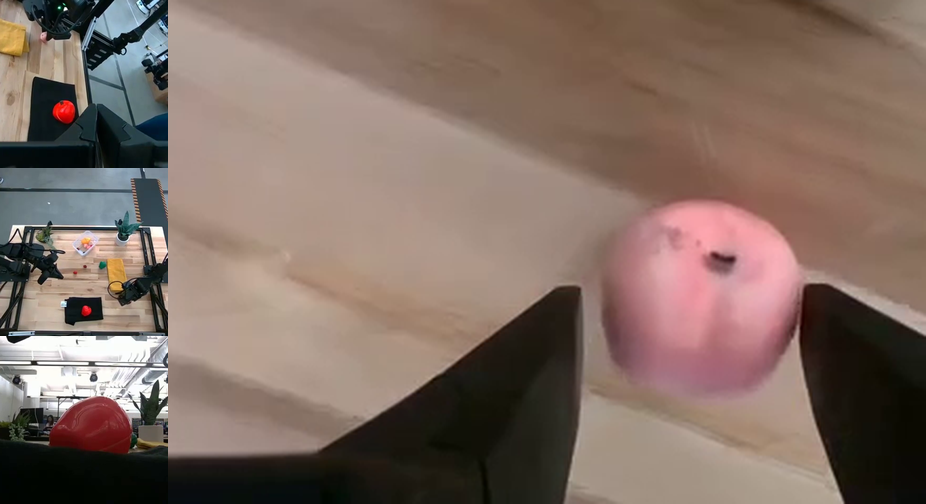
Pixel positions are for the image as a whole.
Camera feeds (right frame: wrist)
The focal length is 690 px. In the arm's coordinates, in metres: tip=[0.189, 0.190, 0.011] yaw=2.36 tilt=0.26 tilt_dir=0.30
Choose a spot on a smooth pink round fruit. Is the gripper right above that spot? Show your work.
Smooth pink round fruit: pixel (701, 299)
Going straight down, the gripper lands at: (702, 314)
Offset right in the image ≈ -0.001 m
Offset up in the image ≈ 0.012 m
Image right, in the arm's axes = (cos(yaw), sin(yaw)) = (cos(2.36), sin(2.36)) = (-0.710, 0.704)
Image up, in the arm's axes = (-sin(yaw), cos(yaw)) = (-0.704, -0.710)
Move = offset right × image right + offset up × image up = -0.001 × (-0.710, 0.704) + 0.012 × (-0.704, -0.710) = (-0.008, -0.009) m
Target = tip + move = (0.189, 0.190) + (-0.008, -0.009) = (0.181, 0.181) m
Length of the move = √((-0.008)² + (-0.009)²) = 0.012 m
Lined up (within 0.02 m)? 0.012 < 0.02, so yes
